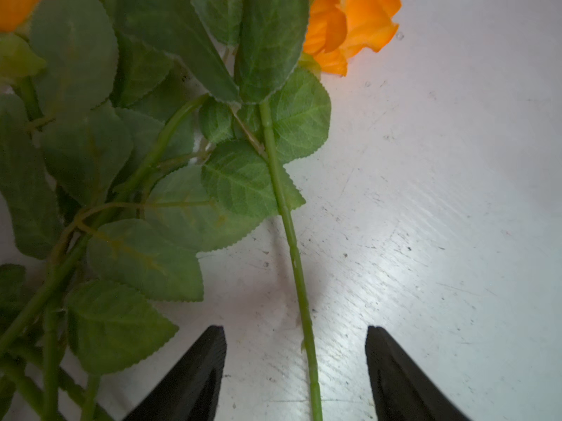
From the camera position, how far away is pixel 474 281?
133 mm

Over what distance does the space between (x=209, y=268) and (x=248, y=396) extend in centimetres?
6.9

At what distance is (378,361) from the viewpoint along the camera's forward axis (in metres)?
0.08

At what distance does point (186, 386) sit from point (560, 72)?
0.24 meters

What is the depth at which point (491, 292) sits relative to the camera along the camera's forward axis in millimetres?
133

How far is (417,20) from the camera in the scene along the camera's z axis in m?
0.13

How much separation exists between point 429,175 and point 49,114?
7.39 inches

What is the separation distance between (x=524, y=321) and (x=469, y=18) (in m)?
0.17

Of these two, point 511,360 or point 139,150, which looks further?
point 511,360

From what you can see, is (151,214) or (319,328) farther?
(319,328)

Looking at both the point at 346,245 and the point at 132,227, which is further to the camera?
the point at 346,245

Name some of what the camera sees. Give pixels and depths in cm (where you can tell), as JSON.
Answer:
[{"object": "single stem", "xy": [292, 255], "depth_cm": 12.7}, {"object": "orange rose", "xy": [351, 33]}]

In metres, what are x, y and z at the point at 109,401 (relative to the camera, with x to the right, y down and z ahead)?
(-0.089, 0.093, 0.129)

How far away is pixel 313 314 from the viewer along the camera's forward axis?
0.13 meters

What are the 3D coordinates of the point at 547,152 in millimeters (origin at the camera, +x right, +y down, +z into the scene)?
(162, -33, 134)

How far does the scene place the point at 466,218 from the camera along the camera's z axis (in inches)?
5.24

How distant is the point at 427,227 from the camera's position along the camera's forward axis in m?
0.13

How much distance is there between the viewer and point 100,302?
10.6cm
